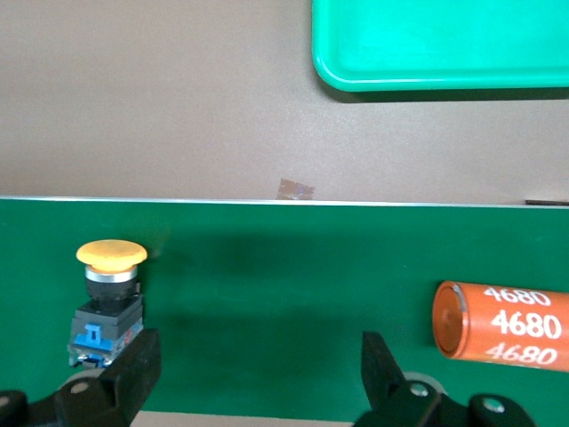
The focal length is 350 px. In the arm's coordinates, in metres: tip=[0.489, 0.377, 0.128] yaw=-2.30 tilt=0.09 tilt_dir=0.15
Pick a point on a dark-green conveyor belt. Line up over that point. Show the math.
Dark-green conveyor belt: at (267, 294)
Spot straight below the gripper: (276, 300)
Offset right in the image ≈ -0.006 m
Offset up in the image ≈ 0.004 m
Image right, in the arm's axes = (cos(yaw), sin(yaw)) = (cos(-2.30), sin(-2.30)) = (-0.666, -0.746)
Image up, in the arm's axes = (-sin(yaw), cos(yaw)) = (0.746, -0.666)
Move = offset right · image right + offset up · image up = -0.006 · (-0.666, -0.746) + 0.004 · (0.746, -0.666) = (0.007, 0.002) m
New position = tip + move = (0.489, 0.377) + (0.007, 0.002) = (0.496, 0.379) m
Length of the move = √(0.007² + 0.002²) = 0.007 m
Lined up already (within 0.02 m)? 0.007 < 0.02, so yes
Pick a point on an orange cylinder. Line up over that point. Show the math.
Orange cylinder: at (502, 322)
Spot straight below the gripper: (276, 300)
Offset right in the image ≈ 0.127 m
Offset up in the image ≈ -0.002 m
Image right, in the arm's axes = (cos(yaw), sin(yaw)) = (cos(-2.30), sin(-2.30)) = (-0.666, -0.746)
Image up, in the arm's axes = (-sin(yaw), cos(yaw)) = (0.746, -0.666)
Move = offset right · image right + offset up · image up = 0.127 · (-0.666, -0.746) + (-0.002) · (0.746, -0.666) = (-0.086, -0.093) m
New position = tip + move = (0.489, 0.377) + (-0.086, -0.093) = (0.403, 0.284) m
Length of the move = √((-0.086)² + (-0.093)²) = 0.127 m
Lined up already (within 0.02 m)? 0.127 ≥ 0.02, so no
